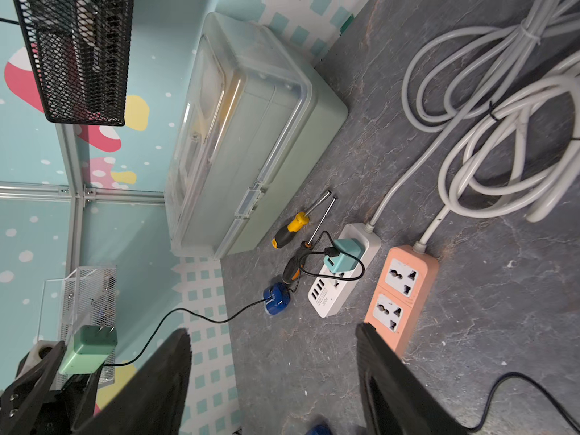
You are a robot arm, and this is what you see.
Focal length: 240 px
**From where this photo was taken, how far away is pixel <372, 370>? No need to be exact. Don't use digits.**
Eight centimetres.

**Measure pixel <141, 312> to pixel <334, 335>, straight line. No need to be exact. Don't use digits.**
Sixty centimetres.

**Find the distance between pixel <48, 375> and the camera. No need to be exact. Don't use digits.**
Twenty-five centimetres.

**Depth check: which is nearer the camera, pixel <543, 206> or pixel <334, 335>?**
Pixel <543, 206>.

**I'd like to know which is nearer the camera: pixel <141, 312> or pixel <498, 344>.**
Pixel <498, 344>.

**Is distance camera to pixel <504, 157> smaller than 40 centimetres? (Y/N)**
Y.

